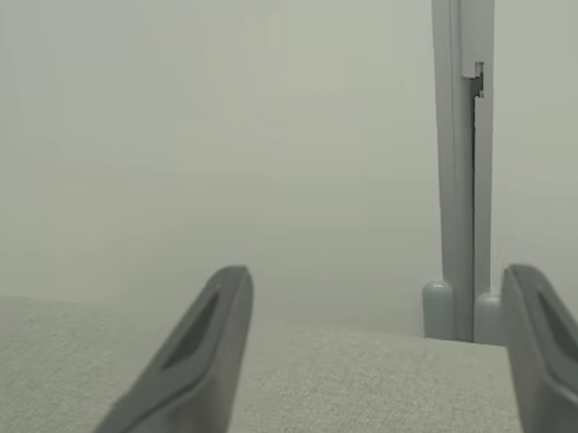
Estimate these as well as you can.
Compute the depth of the spot at pixel (x=91, y=150) in camera coordinates. No need to be exact.
approx. 88 cm

Depth to the spot at pixel (x=413, y=117), please. No need to be exact.
approx. 67 cm

Say whether the spot at pixel (x=216, y=258) is located less than 200 cm from the camera that shot this.
yep

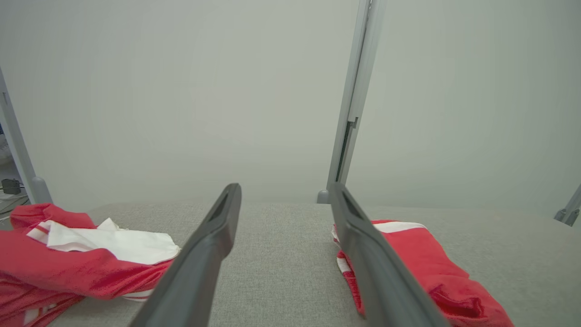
Compute the depth of the spot at pixel (x=110, y=34) in camera coordinates. No need to be exact.
approx. 56 cm

Depth to the spot at pixel (x=477, y=192), please. No need to be exact.
approx. 83 cm

Say whether the spot at pixel (x=412, y=71) is located less than 100 cm from the camera that shot this.
yep

